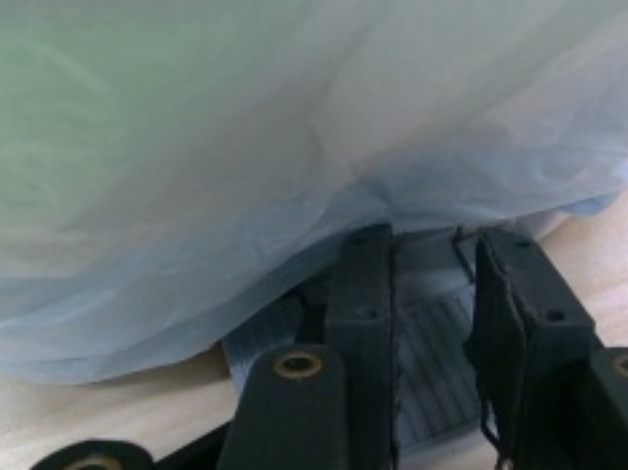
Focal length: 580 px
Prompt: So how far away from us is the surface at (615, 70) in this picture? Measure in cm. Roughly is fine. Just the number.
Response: 9

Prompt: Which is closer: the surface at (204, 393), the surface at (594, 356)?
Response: surface at (594, 356)

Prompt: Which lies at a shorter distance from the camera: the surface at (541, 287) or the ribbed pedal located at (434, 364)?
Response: surface at (541, 287)

